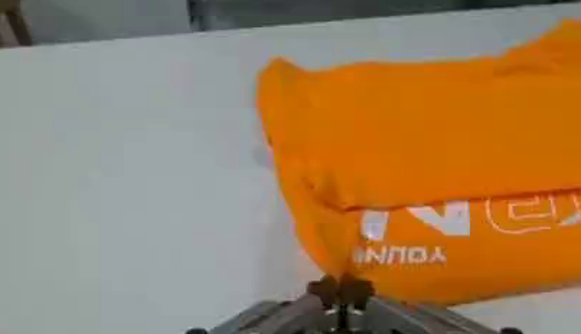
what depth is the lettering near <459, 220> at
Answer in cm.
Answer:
26.7
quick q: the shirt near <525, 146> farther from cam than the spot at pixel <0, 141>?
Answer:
No.
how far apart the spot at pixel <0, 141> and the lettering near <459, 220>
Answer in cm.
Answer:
34.7
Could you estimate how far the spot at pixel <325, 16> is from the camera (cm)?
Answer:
159.4
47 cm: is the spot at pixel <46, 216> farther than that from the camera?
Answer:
No.
